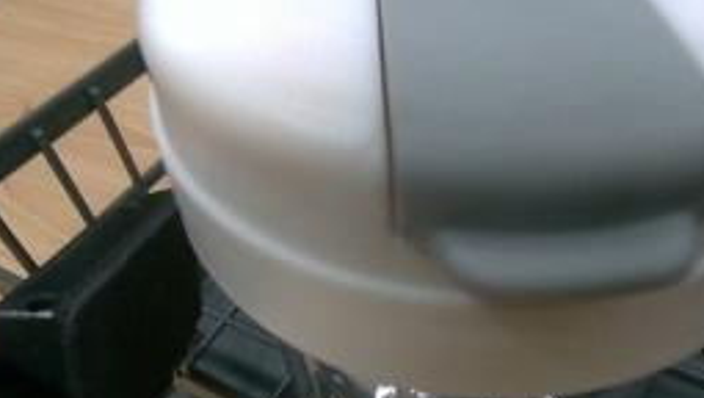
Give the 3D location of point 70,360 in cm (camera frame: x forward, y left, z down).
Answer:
(6.3, 2.9, 1.7)

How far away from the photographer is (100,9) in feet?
1.363

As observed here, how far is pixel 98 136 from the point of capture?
31.4 centimetres

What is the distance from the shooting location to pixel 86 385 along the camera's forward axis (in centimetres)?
6.5

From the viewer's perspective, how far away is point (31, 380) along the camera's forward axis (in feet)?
0.210

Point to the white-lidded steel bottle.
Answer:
[514, 122]

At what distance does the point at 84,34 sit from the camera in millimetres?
393

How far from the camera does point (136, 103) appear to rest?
333 millimetres

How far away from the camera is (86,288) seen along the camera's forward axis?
0.214ft

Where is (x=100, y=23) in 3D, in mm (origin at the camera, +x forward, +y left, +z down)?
(401, 165, -116)

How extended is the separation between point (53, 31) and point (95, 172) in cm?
16.0

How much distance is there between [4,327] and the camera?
0.204 ft

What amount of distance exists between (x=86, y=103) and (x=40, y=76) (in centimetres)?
23.2
